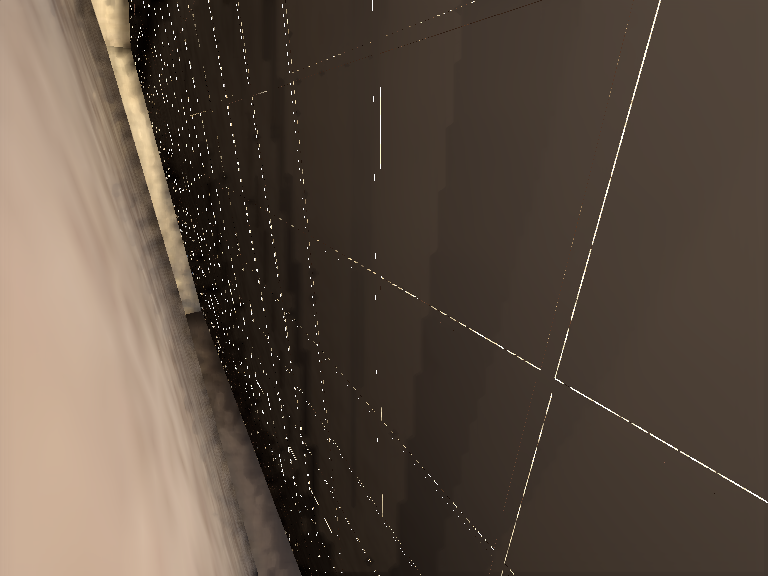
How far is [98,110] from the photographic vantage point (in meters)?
0.254

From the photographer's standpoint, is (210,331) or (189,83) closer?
(189,83)

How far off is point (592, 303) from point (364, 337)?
8.13 inches

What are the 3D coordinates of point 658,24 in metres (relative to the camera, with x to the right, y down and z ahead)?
(0.078, -0.075, 0.093)

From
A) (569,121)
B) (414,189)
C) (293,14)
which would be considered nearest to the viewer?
(569,121)

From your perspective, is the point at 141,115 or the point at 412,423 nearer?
the point at 412,423

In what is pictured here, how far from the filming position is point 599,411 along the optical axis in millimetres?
135

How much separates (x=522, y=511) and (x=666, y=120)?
7.78 inches

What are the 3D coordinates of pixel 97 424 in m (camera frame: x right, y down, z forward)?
(-0.053, 0.025, 0.061)

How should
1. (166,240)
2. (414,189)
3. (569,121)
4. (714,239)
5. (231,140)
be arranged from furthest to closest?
(166,240) > (231,140) > (414,189) > (569,121) > (714,239)

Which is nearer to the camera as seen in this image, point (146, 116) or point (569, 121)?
point (569, 121)

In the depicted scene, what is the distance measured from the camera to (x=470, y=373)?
195 mm

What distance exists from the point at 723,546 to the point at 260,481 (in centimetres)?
203.1

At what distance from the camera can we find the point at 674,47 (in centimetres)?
9.1

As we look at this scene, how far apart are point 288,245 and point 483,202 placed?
12.60 inches

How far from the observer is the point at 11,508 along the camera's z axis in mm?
32

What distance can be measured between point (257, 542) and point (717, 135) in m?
1.945

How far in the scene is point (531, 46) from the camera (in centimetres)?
12.2

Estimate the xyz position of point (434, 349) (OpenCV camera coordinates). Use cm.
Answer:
(3.4, 4.1, 21.8)

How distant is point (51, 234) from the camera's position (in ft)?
0.218

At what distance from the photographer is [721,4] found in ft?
0.271

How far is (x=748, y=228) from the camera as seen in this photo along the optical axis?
8.8 centimetres

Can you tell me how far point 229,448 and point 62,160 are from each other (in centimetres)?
222.7
